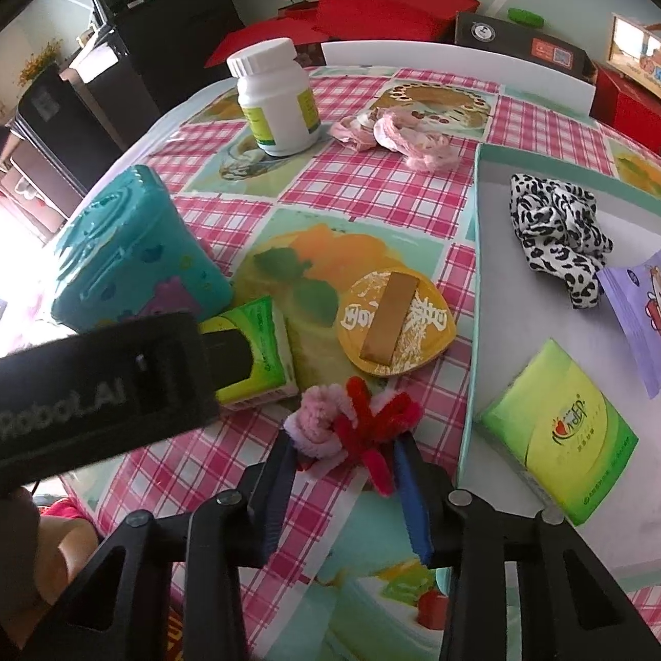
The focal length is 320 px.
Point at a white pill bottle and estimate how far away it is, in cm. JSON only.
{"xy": [277, 98], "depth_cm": 17.1}
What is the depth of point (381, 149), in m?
0.207
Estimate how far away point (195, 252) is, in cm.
13.6
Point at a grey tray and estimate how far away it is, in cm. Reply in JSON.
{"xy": [500, 313], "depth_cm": 13.8}
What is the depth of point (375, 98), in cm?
24.4
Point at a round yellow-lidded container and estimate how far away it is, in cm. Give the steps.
Location: (395, 323)
Edges: (341, 346), (442, 296)
Size in pixels = √((442 - 341)² + (346 - 296)²) = 113 px
True size ≈ 5.0 cm
Distance = focal length · true size / size in pixels = 320 · 5.0 / 113 = 14.2 cm
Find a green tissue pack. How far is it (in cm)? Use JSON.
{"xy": [561, 431], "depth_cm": 9.3}
